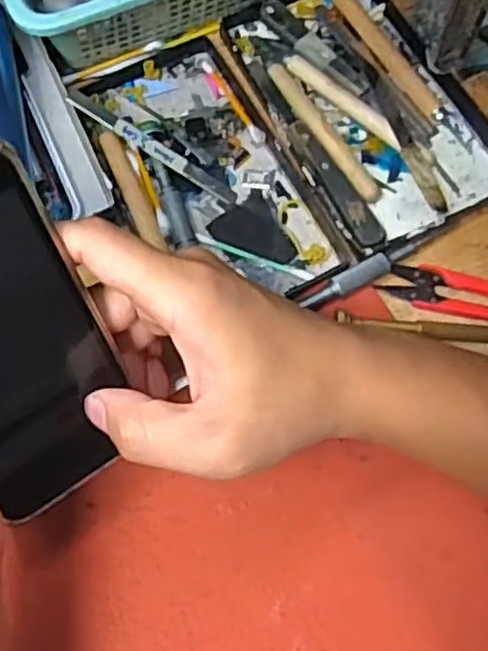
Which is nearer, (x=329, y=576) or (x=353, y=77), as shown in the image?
(x=329, y=576)

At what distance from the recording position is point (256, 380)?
0.27 m

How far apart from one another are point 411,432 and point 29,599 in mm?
191

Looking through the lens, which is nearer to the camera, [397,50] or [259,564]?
[259,564]

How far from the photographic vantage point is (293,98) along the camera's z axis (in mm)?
412

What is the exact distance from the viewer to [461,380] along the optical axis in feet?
0.99

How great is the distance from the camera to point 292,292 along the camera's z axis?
0.38 m

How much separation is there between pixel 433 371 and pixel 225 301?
0.302 ft

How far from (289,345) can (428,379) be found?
0.06m

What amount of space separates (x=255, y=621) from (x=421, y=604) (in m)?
0.07

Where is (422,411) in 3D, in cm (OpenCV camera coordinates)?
(7.0, 3.3, 29.6)

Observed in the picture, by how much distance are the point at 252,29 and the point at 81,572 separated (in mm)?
327

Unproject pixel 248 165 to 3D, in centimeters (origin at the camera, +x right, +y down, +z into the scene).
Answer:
(0.3, -9.4, 40.9)

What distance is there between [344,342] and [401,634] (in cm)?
13.8

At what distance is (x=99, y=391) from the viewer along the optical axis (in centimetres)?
28.8

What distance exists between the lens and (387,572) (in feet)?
1.14

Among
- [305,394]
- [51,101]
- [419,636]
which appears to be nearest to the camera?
[305,394]

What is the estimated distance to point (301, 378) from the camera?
281 millimetres

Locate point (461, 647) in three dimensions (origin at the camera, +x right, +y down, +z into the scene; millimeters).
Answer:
(93, 137, 339)

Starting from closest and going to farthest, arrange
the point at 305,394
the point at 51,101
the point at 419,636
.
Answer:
the point at 305,394 → the point at 419,636 → the point at 51,101

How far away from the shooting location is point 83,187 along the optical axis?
0.39 meters

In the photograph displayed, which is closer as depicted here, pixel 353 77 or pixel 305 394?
pixel 305 394

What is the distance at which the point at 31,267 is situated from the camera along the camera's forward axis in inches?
10.27
